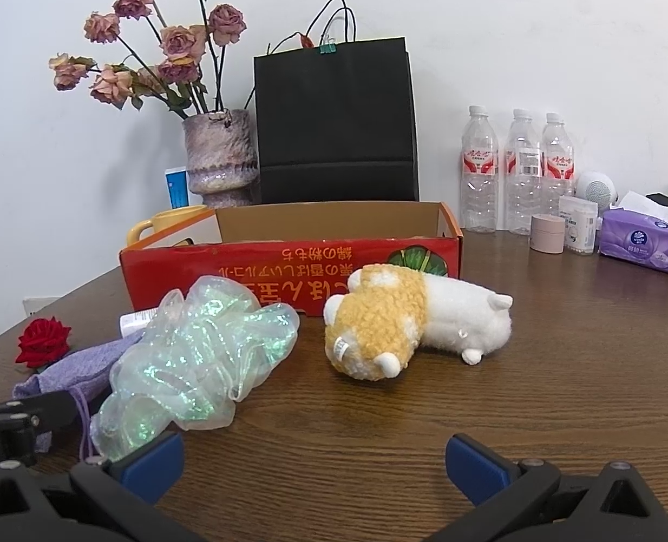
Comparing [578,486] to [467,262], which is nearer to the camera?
[578,486]

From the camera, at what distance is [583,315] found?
33.0 cm

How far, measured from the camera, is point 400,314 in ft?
0.80

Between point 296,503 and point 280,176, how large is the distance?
568 millimetres

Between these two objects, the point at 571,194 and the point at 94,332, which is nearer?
the point at 94,332

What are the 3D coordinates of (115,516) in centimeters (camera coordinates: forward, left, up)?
(5.5, 4.0, -4.3)

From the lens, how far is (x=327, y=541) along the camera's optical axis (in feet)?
0.44

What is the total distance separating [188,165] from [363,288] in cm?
55.2

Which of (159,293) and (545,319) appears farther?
(159,293)

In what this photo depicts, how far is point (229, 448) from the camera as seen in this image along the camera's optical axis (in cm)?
19.3

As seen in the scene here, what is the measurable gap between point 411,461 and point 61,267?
117.9 cm

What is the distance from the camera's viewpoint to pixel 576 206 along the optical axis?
54.3 centimetres

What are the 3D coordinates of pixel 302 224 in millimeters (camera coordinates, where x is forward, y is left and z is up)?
(561, 43, 66)

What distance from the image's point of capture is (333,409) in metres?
0.22

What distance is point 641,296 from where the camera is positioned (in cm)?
37.5

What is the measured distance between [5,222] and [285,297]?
49.56 inches

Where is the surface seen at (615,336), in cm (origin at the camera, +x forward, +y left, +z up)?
(28.7, -24.8, -4.6)

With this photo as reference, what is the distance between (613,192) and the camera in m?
0.58

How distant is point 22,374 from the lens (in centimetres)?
28.2

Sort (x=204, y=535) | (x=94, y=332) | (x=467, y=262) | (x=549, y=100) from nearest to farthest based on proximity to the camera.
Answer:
(x=204, y=535) < (x=94, y=332) < (x=467, y=262) < (x=549, y=100)

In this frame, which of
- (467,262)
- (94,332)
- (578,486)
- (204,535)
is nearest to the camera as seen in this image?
(578,486)

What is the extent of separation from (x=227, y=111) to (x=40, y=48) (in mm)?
777

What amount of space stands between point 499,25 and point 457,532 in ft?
2.61
